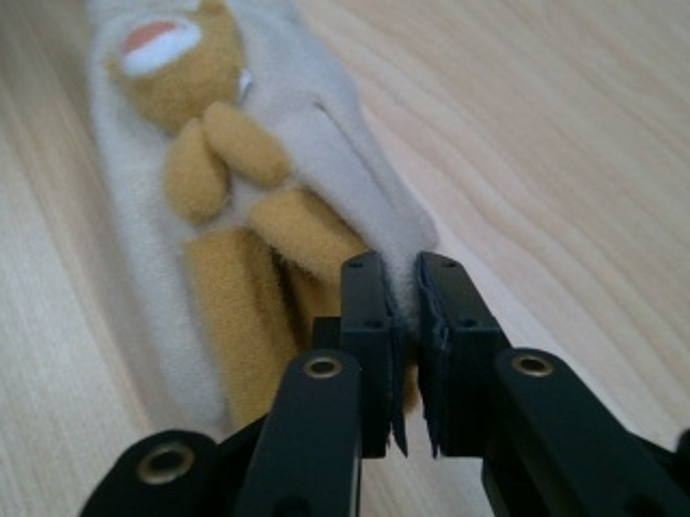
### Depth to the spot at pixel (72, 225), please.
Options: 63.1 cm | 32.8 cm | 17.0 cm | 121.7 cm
17.0 cm

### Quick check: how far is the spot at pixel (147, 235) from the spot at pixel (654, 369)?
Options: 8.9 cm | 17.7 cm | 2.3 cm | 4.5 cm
17.7 cm

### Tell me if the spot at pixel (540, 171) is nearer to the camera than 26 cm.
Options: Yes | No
Yes

